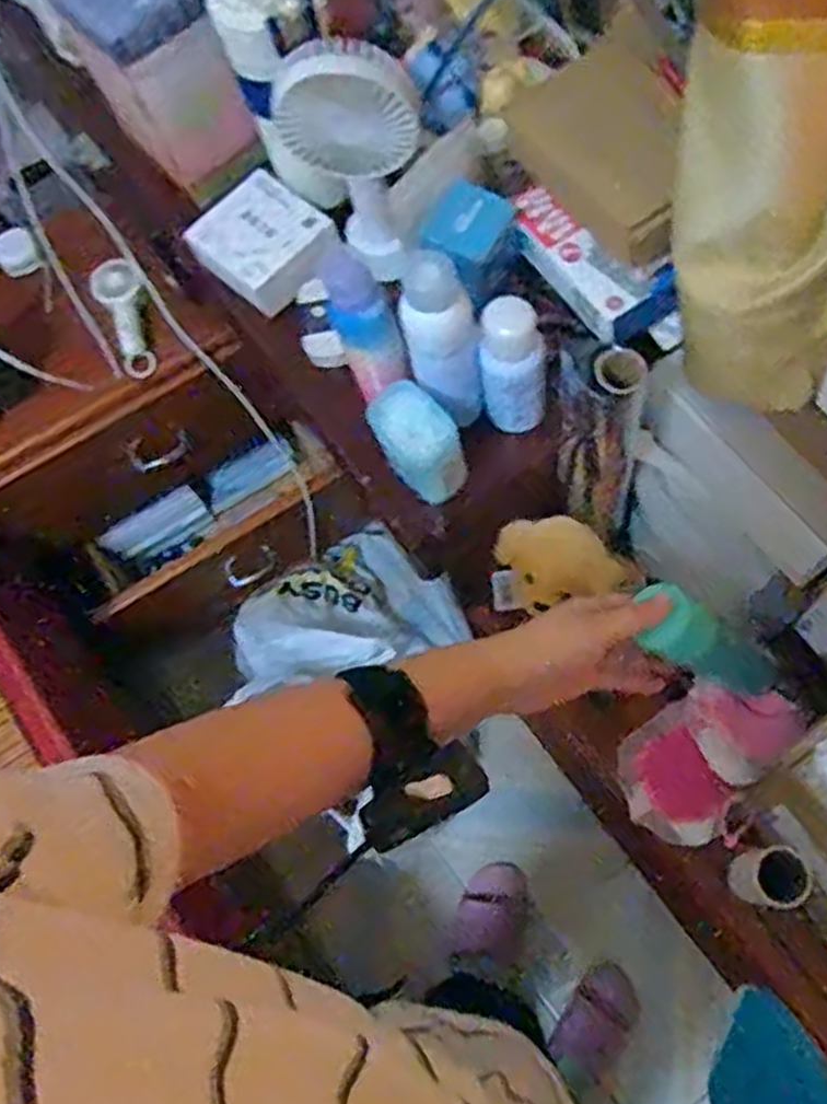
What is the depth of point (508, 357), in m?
0.63
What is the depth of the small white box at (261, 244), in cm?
75.4
